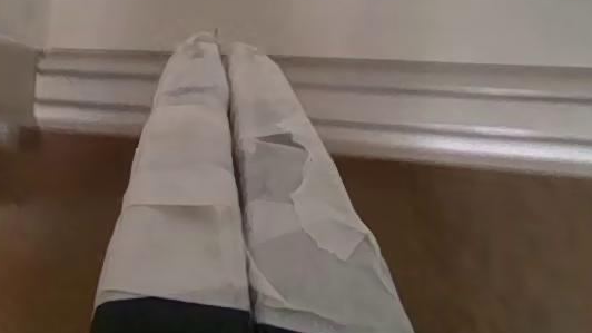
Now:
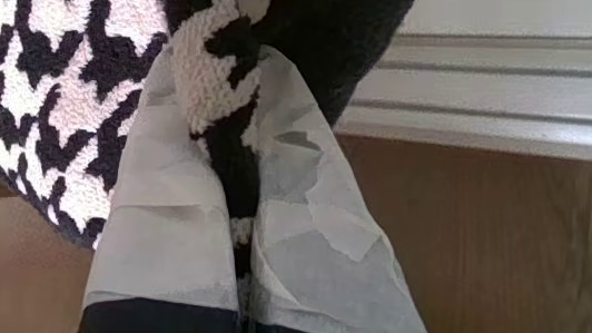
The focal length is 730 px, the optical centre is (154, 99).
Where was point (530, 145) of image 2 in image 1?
[398, 153]
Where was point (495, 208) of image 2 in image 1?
[365, 209]
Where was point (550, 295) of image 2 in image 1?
[411, 281]
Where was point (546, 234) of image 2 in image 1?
[407, 229]
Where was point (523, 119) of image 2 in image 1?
[393, 132]
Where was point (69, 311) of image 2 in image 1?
out of view
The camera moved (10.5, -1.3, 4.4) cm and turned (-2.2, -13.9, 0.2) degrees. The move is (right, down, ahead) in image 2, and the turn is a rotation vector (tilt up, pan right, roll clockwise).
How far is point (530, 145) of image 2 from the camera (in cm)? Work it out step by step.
Same point in image 1: (398, 153)
Lens distortion: small
Without the rotation = (398, 153) rotated by (2.2, 13.9, -0.2) degrees = (616, 128)
Disparity in x = 616 - 530 = 86 px
Pixels from centre = 616 - 154 = 462 px
Depth = (focal length * move right - pixels from centre * move ahead) / disparity = (730 * 10.5 - 462 * 4.4) / 86 = (7665 - 2032.8) / 86 = 5632.2 / 86 = 65.5 cm
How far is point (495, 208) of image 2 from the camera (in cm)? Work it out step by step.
Same point in image 1: (365, 209)
Lens distortion: small
Without the rotation = (365, 209) rotated by (2.2, 13.9, -0.2) degrees = (574, 190)
Disparity in x = 574 - 495 = 79 px
Pixels from centre = 574 - 154 = 420 px
Depth = (focal length * move right - pixels from centre * move ahead) / disparity = (730 * 10.5 - 420 * 4.4) / 79 = (7665 - 1848) / 79 = 5817 / 79 = 73.6 cm
